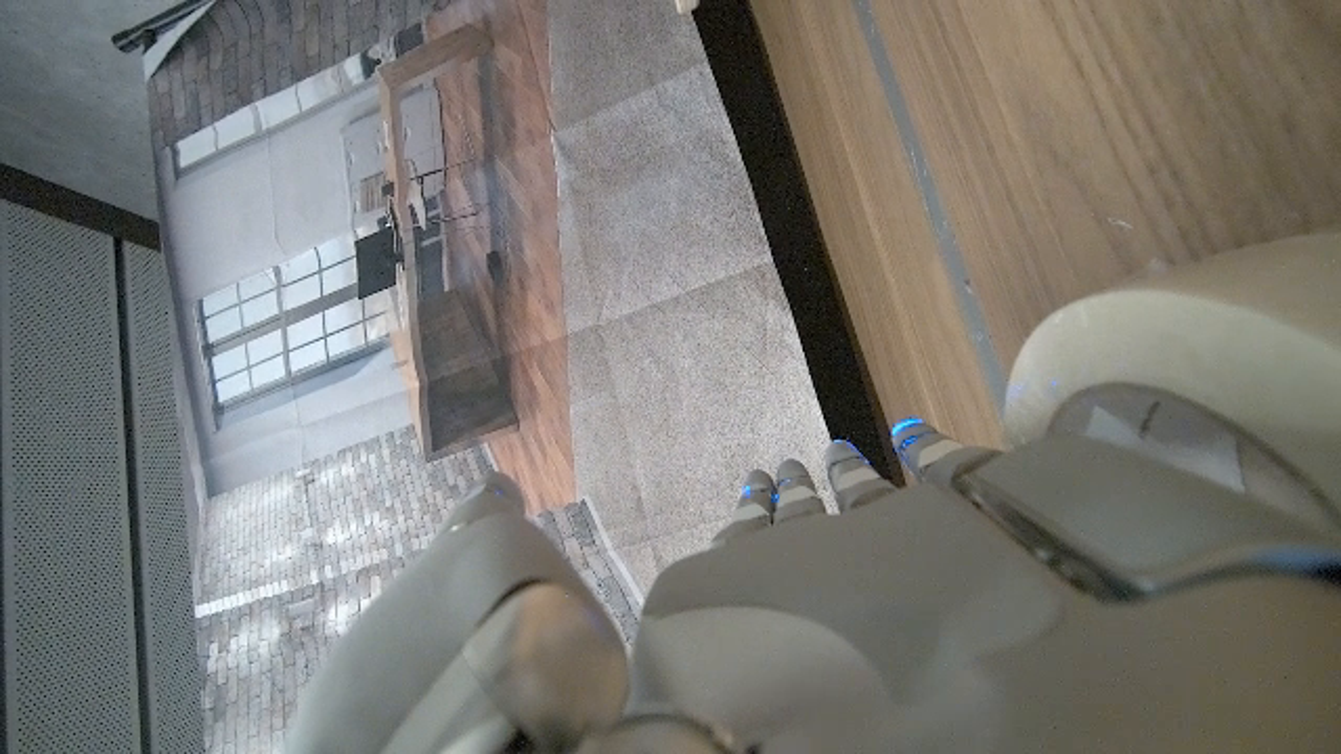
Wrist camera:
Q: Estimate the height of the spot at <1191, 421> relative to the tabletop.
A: 49 millimeters
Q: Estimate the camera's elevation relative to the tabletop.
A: 126 millimeters
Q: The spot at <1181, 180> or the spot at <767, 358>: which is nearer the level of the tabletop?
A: The spot at <1181, 180>
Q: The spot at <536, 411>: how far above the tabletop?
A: 342 millimeters
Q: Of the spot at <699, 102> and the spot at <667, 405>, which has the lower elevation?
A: The spot at <699, 102>
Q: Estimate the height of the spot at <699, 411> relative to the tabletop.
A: 172 millimeters
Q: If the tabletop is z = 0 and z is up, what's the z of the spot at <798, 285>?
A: 39 millimeters
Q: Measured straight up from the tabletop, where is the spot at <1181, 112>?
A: 0 millimeters
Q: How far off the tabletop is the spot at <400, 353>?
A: 496 millimeters
